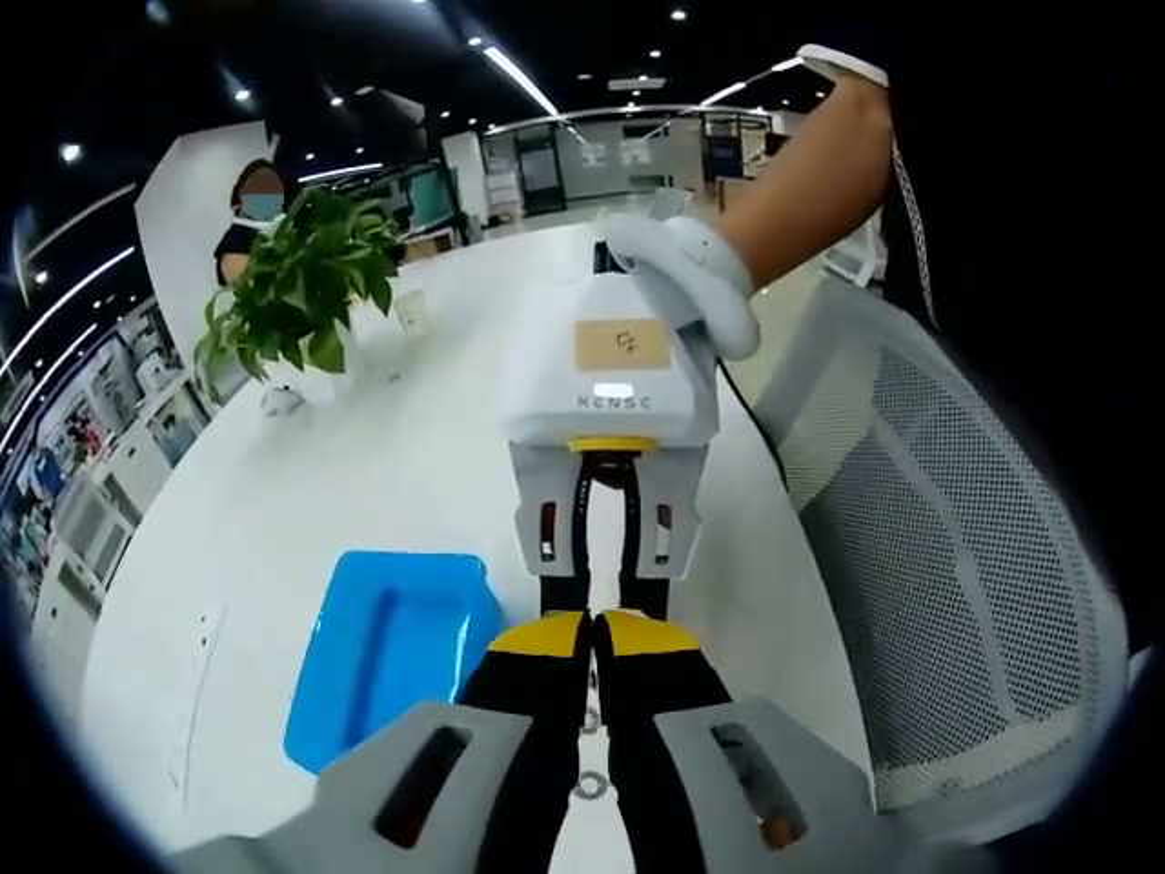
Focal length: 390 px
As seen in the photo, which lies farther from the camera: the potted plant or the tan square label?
Of the potted plant and the tan square label, the one sitting further away is the potted plant.
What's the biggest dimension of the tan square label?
Judging from the image, the tan square label is about 0.025 m long.
